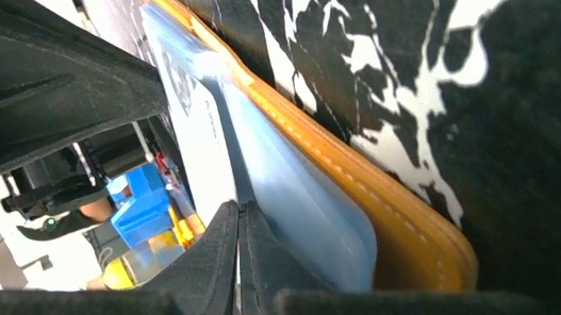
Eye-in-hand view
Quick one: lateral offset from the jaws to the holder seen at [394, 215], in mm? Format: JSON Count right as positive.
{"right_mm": 24}
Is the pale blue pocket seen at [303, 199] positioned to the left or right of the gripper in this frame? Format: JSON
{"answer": "right"}
